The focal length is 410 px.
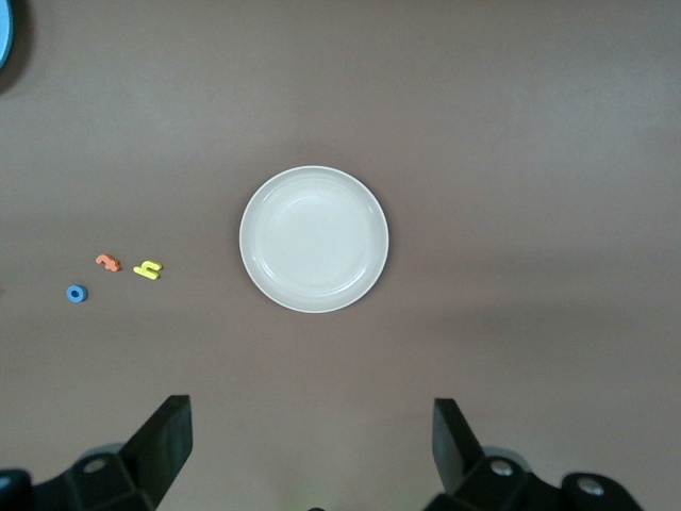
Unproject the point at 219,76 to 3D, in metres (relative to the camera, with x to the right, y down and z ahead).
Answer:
(-0.161, -0.236, 0.533)

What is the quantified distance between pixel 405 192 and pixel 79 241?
0.47 meters

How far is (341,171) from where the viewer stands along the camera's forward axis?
1.747ft

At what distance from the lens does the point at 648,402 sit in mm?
608

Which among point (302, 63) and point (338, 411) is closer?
point (302, 63)

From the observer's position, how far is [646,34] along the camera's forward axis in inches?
20.16

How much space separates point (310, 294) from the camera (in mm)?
582

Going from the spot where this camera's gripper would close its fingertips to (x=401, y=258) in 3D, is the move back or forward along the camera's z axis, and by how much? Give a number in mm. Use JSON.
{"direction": "forward", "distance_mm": 412}

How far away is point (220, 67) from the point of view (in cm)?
53.1

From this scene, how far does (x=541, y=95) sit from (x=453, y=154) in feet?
0.43

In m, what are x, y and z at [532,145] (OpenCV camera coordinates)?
(0.250, -0.148, 0.541)

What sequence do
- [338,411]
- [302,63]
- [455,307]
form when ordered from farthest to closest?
1. [338,411]
2. [455,307]
3. [302,63]

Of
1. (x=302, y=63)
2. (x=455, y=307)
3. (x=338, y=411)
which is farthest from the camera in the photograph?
(x=338, y=411)

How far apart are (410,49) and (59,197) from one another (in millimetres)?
518

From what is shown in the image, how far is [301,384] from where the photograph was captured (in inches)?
24.35

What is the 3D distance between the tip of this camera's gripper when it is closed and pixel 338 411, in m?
0.49

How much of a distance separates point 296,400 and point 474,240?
353 millimetres

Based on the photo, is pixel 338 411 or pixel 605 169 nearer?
pixel 605 169

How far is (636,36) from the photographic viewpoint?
1.683ft

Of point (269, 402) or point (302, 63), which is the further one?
point (269, 402)

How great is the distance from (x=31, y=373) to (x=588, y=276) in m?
0.84

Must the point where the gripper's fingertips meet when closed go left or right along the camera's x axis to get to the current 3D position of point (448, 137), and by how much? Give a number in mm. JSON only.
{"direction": "right", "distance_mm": 150}

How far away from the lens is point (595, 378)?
23.78 inches

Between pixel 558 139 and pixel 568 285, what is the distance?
0.20m

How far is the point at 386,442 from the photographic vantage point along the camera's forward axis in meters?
0.63

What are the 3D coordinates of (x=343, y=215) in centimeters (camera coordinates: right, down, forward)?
(0.0, -5.6, 55.9)

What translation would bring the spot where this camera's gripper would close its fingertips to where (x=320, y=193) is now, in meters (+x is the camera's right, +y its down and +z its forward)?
(-0.019, -0.145, 0.390)
